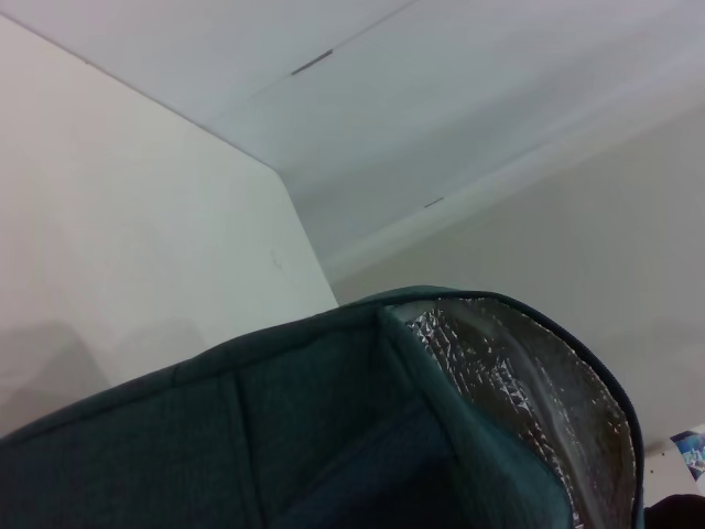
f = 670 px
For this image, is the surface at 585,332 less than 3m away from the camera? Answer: Yes
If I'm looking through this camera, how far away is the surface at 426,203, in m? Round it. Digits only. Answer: 1.3
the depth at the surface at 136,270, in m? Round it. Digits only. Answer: 0.4
